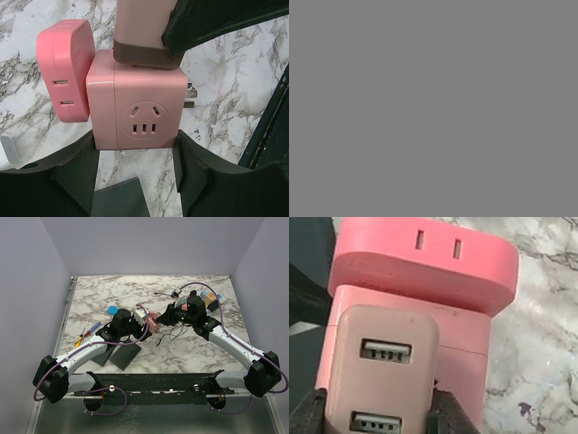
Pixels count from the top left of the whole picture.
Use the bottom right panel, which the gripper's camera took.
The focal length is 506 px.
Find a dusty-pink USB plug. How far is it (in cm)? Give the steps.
Position in the image: (384, 374)
Edge pixels: (326, 400), (425, 415)
Apparent span = √((425 - 326)² + (415 - 400)²) = 100 px
Real span ≈ 2.5 cm
Depth = focal length · real span / apparent span = 506 · 2.5 / 100 = 12.7 cm
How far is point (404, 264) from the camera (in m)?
0.16
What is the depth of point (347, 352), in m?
0.12
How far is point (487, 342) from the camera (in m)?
0.18
